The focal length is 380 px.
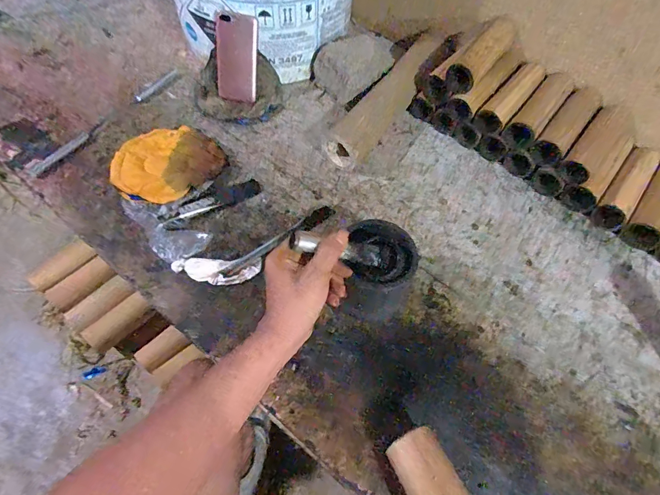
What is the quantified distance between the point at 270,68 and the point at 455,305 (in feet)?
1.807

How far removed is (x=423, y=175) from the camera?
2.171 ft

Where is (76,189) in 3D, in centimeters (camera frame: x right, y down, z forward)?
(-38.6, -8.9, 61.7)

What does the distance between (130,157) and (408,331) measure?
511 mm

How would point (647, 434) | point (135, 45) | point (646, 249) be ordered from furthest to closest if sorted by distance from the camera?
point (135, 45), point (646, 249), point (647, 434)

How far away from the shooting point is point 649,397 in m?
0.474

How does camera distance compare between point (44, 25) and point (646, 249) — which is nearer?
point (646, 249)

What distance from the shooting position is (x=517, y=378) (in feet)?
1.588

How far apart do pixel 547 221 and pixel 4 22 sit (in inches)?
44.14

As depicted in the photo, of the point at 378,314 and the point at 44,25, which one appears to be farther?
the point at 44,25

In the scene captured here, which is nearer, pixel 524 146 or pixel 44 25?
pixel 524 146

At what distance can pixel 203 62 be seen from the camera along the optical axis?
0.760m

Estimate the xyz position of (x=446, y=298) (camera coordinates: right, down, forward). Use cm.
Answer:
(17.3, 7.5, 54.6)

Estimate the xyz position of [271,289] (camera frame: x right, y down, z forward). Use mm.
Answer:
(-58, 43, 391)

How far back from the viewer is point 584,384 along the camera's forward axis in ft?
1.582

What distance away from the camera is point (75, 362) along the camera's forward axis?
984mm

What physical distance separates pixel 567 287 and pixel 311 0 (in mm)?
632

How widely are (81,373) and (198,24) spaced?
85.3 centimetres

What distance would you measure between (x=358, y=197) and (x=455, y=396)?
0.337 metres

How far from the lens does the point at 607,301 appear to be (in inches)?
21.41

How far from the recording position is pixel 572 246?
594mm

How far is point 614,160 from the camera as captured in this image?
0.601 metres

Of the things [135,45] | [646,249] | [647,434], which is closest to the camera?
[647,434]
